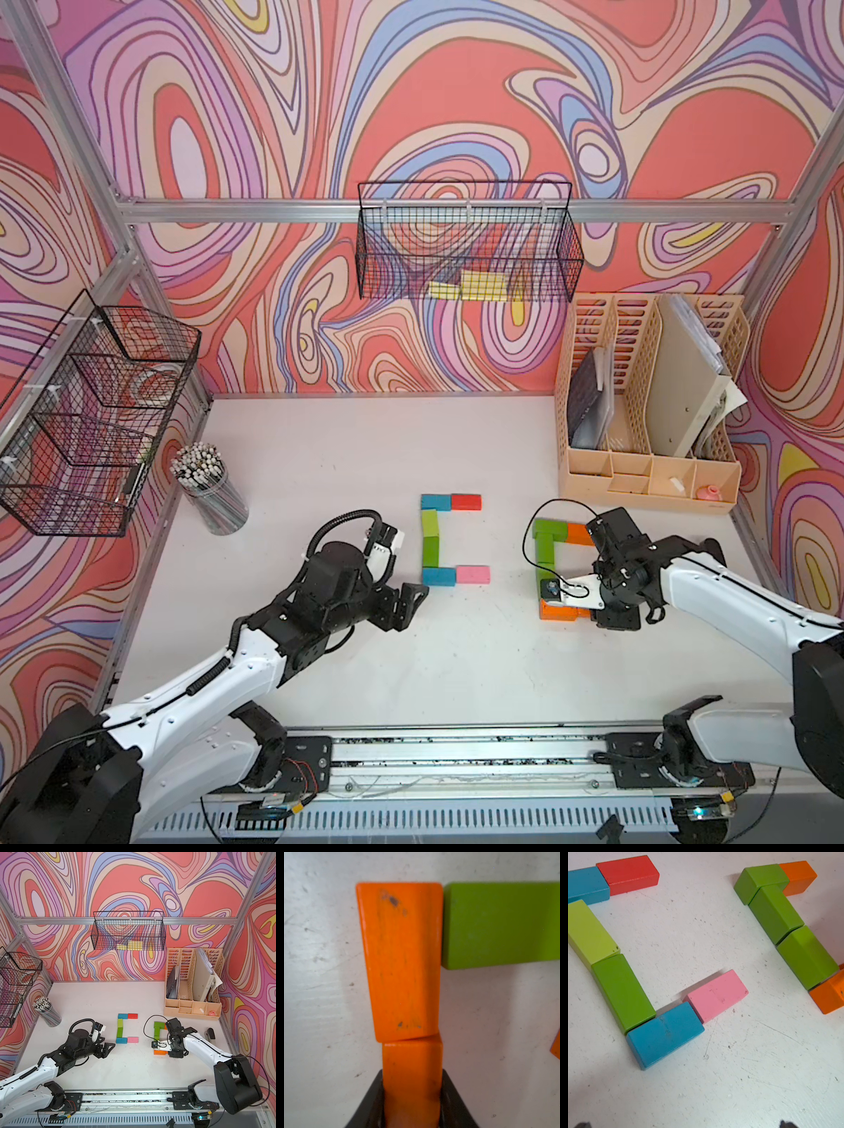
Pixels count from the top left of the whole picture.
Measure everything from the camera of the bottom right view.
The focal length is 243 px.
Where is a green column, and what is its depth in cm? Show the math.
Pixel: (791, 936)
Edge pixels: (790, 933), (824, 980)
Size in pixels = √((824 - 790)² + (980 - 933)²) = 58 px
Real size ≈ 6.1 cm
Depth = focal length × real size / size in pixels = 243 × 6.1 / 58 = 25.6 cm
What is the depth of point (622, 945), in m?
0.234
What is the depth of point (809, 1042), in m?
0.255
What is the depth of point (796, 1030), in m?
0.257
